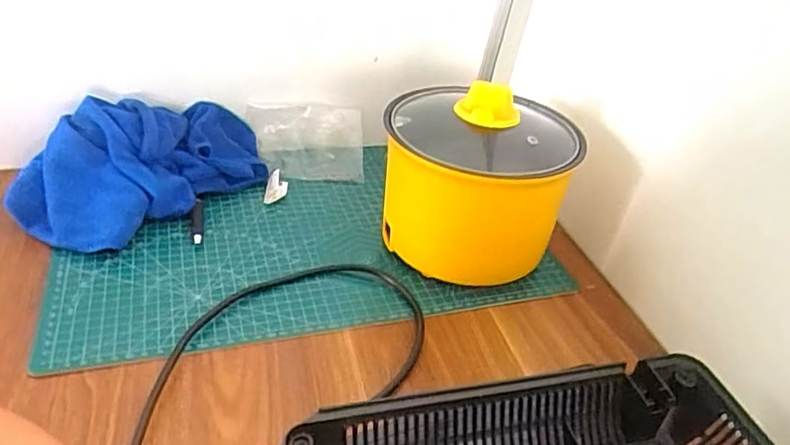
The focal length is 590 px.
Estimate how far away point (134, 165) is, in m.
0.539
